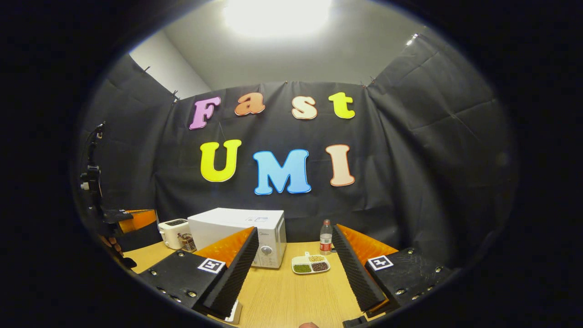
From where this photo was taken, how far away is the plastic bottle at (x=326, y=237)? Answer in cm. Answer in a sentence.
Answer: It's roughly 59.1 centimeters from the lens.
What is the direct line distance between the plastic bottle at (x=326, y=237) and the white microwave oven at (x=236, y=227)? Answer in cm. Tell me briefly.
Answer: About 39.9 centimeters, straight-line.
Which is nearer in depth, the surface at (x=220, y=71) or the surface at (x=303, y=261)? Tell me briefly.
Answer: Should be the surface at (x=303, y=261).
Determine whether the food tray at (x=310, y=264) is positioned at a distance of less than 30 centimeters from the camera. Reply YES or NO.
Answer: NO
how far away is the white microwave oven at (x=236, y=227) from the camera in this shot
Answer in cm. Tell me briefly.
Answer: Around 48.0 centimeters.
